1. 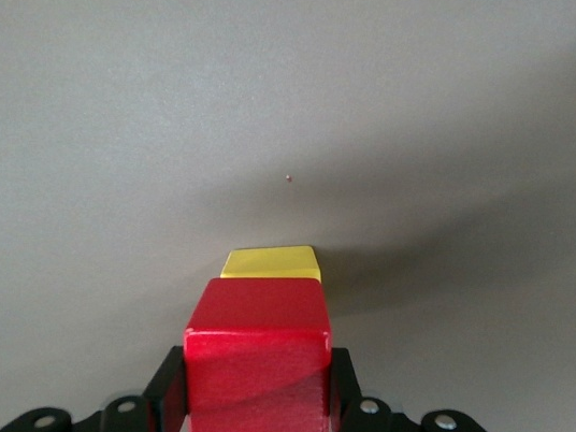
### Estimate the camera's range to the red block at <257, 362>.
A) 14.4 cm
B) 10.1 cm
A)

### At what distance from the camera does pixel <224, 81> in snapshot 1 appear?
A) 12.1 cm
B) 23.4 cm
B)

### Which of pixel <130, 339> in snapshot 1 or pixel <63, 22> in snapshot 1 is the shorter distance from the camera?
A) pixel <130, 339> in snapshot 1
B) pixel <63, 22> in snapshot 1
B)

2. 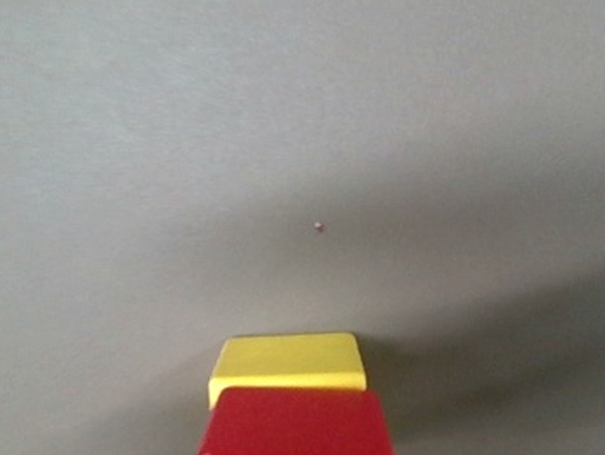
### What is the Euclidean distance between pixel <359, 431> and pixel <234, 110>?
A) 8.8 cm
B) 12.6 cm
B)

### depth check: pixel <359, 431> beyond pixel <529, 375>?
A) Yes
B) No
B)

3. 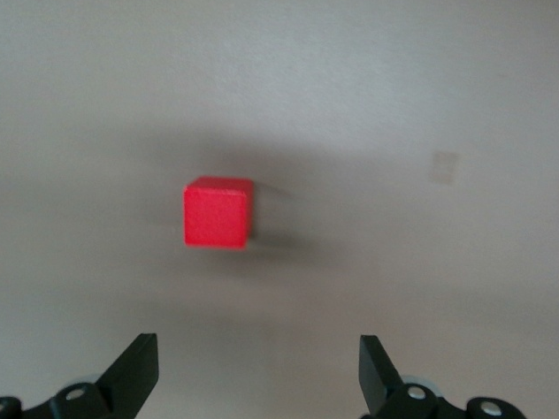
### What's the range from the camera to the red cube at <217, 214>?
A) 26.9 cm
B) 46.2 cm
A)

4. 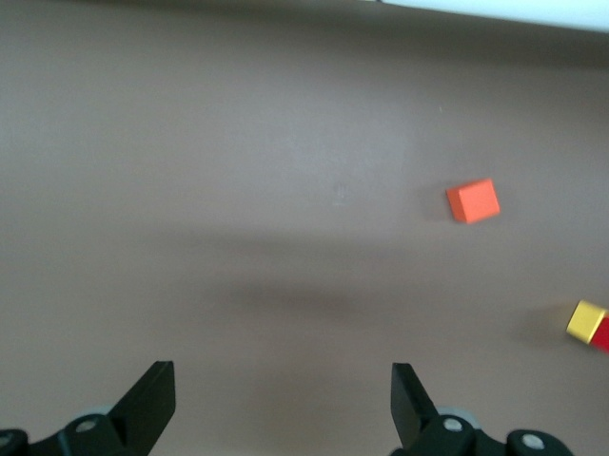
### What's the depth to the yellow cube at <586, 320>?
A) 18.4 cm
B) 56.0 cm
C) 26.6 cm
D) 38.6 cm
B)

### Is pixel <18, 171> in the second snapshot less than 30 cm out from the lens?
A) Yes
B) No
A)

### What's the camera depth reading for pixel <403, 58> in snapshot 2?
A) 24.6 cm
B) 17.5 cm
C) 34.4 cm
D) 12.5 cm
A)

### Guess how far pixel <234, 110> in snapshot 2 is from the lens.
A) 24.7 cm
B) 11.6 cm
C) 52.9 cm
A)

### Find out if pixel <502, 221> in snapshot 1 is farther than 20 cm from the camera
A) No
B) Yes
B)

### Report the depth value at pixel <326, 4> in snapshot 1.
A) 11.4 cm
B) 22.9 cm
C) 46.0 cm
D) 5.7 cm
B)

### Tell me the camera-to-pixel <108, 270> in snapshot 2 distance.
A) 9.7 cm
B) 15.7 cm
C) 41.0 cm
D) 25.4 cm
D)

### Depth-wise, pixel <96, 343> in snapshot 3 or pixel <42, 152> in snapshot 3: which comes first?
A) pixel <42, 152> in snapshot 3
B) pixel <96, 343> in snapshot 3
A)

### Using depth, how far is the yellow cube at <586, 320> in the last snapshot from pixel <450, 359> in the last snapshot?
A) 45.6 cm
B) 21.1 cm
B)

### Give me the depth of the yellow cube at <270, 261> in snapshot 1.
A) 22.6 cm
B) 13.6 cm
A)

